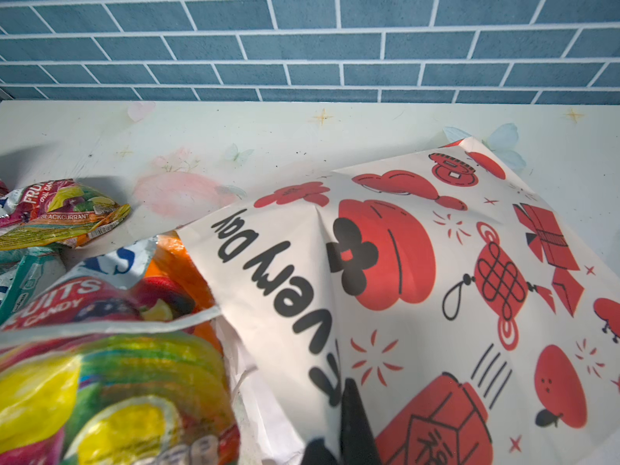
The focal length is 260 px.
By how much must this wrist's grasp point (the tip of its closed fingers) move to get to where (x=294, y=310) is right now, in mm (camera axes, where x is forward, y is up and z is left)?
(4, 27, 14)

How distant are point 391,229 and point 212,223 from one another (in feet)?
0.317

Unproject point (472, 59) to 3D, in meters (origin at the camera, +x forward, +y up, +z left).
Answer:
(0.366, 0.235, -0.236)

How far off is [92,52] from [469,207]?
624 mm

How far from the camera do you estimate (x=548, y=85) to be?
14.57 inches

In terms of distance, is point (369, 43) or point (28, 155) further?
point (28, 155)

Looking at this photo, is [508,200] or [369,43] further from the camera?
[369,43]

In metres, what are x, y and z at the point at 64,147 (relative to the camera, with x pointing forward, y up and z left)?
(0.487, 0.131, 0.404)

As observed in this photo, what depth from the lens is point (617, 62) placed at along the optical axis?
328 millimetres

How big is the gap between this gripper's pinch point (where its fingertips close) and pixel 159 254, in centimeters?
9.7

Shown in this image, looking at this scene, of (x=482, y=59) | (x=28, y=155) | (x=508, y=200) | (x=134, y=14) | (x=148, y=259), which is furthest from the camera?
(x=28, y=155)

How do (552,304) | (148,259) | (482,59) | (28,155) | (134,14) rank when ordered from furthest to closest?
1. (28,155)
2. (134,14)
3. (482,59)
4. (552,304)
5. (148,259)

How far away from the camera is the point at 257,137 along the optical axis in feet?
1.419

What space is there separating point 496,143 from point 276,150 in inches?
12.63

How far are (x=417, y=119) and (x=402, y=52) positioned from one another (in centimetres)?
8.9

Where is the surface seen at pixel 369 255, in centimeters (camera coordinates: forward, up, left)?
(13.6, -1.2, -3.2)

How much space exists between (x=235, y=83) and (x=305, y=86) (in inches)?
4.82

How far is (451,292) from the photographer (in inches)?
5.57

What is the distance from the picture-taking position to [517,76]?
369 mm

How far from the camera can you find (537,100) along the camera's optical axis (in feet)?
1.282

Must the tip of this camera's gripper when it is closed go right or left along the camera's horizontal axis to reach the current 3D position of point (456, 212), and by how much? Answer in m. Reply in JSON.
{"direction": "right", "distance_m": 0.092}

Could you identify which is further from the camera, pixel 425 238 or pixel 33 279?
pixel 33 279

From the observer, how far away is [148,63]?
1.588 feet

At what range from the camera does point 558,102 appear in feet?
1.265

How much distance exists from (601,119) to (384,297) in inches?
18.86

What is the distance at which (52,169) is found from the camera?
1.531 ft
